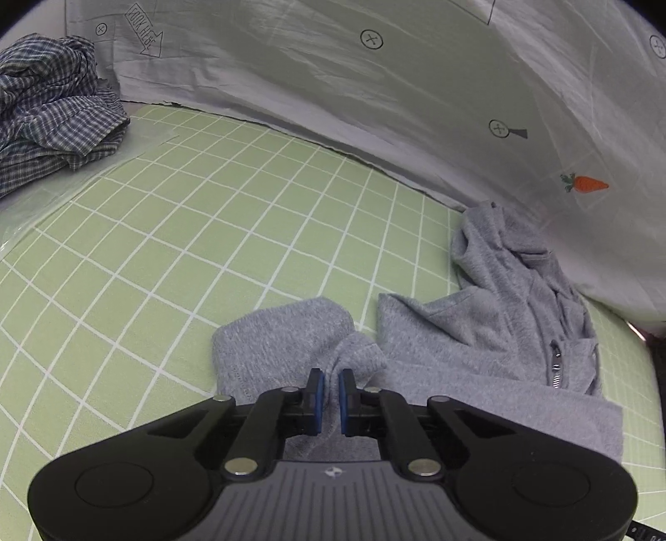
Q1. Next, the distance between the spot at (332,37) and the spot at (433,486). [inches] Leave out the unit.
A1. 17.0

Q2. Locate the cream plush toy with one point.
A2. Not in this picture.

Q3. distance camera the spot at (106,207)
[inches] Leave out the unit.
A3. 9.0

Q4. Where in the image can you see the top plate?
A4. Not in frame.

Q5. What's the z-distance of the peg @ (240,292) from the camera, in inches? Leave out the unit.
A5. Peg not visible.

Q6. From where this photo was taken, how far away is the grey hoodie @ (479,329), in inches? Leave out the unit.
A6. 9.6

